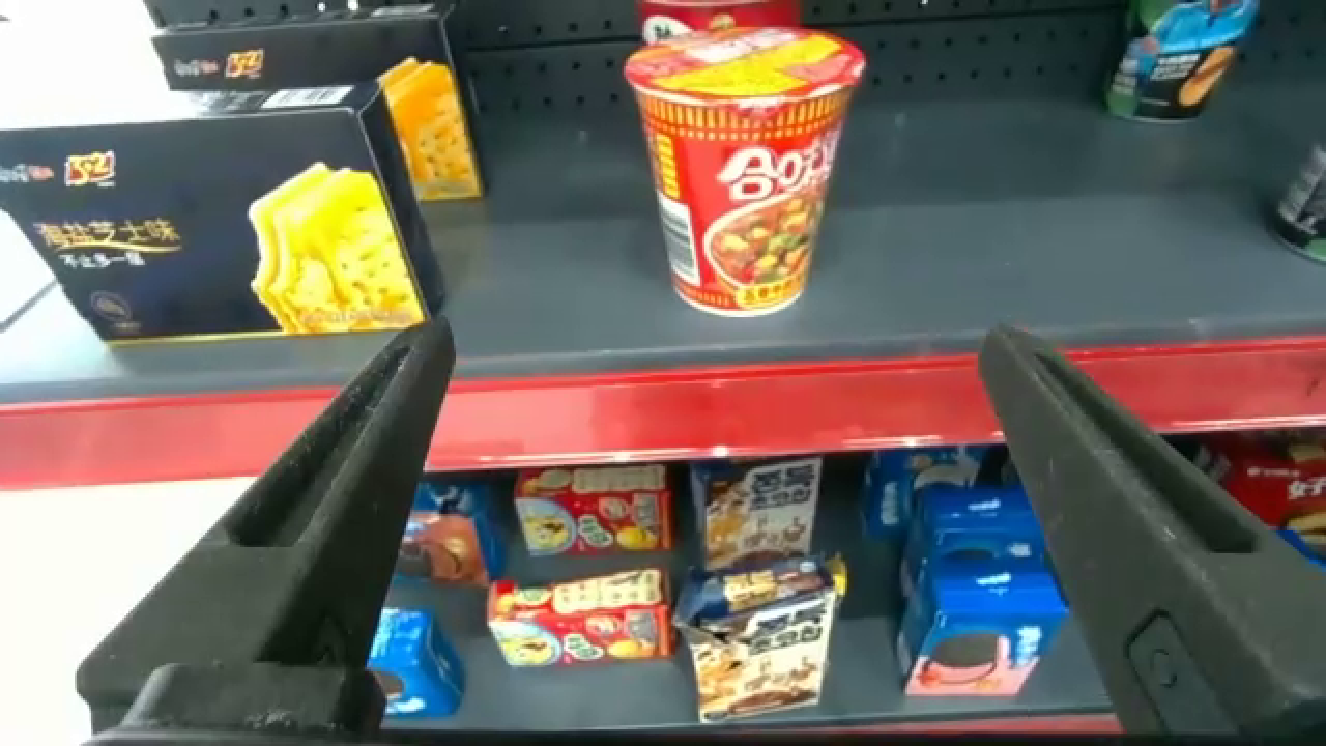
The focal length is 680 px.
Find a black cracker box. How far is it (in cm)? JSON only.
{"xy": [214, 208], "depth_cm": 26.6}
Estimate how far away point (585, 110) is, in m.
0.493
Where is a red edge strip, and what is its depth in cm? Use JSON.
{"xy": [850, 405], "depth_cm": 28.2}
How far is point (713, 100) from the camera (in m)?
0.231
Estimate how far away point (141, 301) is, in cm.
29.5
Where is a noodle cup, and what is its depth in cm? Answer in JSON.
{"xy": [742, 90], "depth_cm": 23.6}
